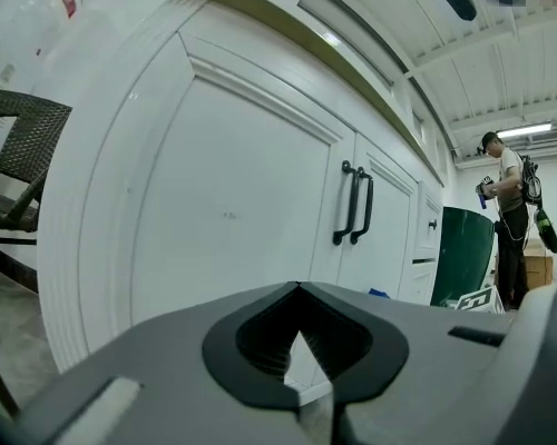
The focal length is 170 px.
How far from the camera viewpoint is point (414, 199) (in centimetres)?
36.4

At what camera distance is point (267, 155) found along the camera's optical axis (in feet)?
0.585

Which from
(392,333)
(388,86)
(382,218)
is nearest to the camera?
(392,333)

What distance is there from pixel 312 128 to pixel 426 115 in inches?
135.24

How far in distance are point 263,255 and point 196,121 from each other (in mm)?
152

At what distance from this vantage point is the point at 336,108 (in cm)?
21.7

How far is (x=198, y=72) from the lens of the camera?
0.130m

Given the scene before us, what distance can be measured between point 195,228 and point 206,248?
21mm

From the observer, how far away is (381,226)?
289 mm

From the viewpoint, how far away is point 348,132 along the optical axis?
0.232m

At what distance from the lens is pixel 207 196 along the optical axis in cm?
15.3

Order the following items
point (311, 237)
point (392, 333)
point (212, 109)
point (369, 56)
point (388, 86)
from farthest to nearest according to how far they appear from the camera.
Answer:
point (388, 86) → point (369, 56) → point (311, 237) → point (212, 109) → point (392, 333)

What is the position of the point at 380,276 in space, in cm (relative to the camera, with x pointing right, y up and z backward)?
(19.8, -11.3, -29.5)

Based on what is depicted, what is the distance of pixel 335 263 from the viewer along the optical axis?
0.232 metres

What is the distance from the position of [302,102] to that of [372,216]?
0.221 meters

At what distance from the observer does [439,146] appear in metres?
2.339

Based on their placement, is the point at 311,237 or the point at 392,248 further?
the point at 392,248

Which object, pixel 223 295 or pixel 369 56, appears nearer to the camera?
pixel 223 295

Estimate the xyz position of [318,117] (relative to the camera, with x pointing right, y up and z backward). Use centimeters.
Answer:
(5.3, 14.6, -20.1)

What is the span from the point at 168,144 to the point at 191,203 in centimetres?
5.8

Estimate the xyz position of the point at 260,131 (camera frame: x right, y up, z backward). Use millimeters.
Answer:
(-22, 100, -171)

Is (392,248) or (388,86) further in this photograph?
(388,86)

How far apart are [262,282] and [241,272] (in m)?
0.027
